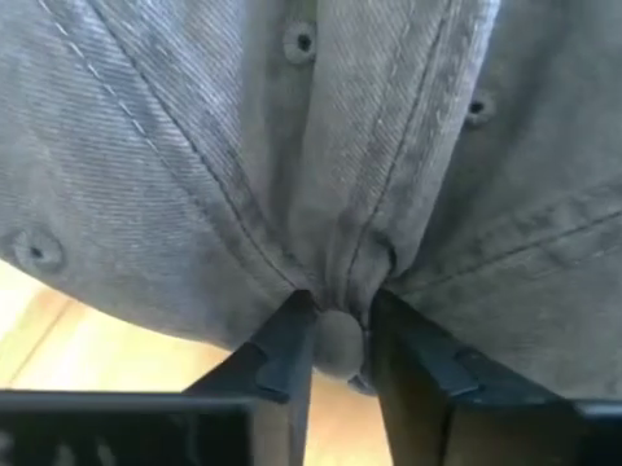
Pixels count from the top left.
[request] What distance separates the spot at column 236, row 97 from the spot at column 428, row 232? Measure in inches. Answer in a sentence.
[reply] The 3D distance between the spot at column 236, row 97 and the spot at column 428, row 232 comes to 2.0 inches.
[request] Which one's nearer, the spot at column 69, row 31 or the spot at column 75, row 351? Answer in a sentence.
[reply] From the camera's viewpoint, the closer of the spot at column 69, row 31 and the spot at column 75, row 351 is the spot at column 69, row 31.
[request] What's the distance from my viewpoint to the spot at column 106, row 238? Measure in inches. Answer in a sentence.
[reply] From where the picture was taken, the spot at column 106, row 238 is about 3.4 inches away.
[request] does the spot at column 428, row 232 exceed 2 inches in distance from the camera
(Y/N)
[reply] Y.
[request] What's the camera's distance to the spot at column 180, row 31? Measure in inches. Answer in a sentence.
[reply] The distance between the lens and the spot at column 180, row 31 is 3.0 inches.
